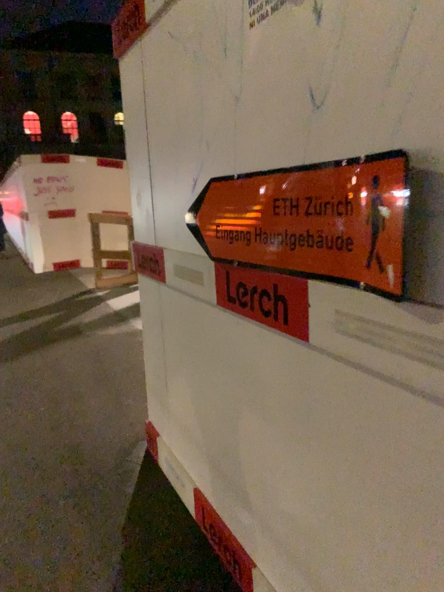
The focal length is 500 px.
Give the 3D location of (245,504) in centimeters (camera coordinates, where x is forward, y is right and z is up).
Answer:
(161, 8, -69)

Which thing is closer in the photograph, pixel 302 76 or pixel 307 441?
pixel 302 76

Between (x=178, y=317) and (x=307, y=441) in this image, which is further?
(x=178, y=317)

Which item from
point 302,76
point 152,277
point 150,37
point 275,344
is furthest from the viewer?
point 152,277

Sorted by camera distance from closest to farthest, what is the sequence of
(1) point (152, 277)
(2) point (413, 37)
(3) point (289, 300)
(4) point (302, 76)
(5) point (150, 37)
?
(2) point (413, 37) < (4) point (302, 76) < (3) point (289, 300) < (5) point (150, 37) < (1) point (152, 277)

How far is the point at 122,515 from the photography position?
211cm

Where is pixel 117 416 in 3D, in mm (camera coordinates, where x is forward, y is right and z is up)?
(3064, -637, -783)

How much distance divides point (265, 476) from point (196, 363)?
1.78 feet

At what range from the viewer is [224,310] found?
1524 millimetres

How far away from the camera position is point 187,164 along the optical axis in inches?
66.4

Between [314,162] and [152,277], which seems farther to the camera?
[152,277]

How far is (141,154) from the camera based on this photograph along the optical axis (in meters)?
2.10

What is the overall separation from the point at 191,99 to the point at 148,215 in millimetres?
617

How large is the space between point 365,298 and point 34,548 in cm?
175

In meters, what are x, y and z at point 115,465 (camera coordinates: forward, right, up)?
(2.51, -0.53, -0.89)

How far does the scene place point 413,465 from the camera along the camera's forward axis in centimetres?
89

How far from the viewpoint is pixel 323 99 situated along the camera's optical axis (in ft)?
3.28

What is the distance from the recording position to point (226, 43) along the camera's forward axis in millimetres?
1289

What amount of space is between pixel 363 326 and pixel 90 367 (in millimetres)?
3313

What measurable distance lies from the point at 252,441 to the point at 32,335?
4.01 m

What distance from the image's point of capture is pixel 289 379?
126 cm

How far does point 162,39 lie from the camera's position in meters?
1.75

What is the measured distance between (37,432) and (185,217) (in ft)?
6.27
